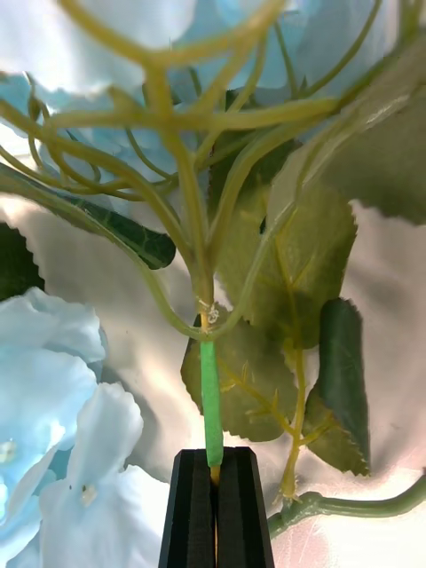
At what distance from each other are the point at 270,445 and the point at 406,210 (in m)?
0.084

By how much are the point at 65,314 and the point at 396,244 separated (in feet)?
0.326

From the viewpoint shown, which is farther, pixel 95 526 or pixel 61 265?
pixel 61 265

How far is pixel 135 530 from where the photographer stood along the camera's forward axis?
0.110 m

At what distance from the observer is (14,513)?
84 millimetres

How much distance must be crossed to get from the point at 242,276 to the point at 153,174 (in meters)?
0.047

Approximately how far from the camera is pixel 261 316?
0.336 ft

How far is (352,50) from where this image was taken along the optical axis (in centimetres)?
9.5

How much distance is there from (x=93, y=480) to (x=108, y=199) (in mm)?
94

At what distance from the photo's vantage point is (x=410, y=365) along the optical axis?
0.330 ft

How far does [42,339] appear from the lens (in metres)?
0.105

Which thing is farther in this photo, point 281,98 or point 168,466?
point 168,466

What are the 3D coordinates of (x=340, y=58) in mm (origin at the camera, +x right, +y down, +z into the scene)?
(37, -64, 97)

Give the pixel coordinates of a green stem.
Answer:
(209,399)

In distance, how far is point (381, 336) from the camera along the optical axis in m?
0.103

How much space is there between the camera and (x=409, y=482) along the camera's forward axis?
10.3 cm

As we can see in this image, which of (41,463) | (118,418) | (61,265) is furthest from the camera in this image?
(61,265)

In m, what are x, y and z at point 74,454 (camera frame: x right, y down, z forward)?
(-0.039, 0.050, 0.101)
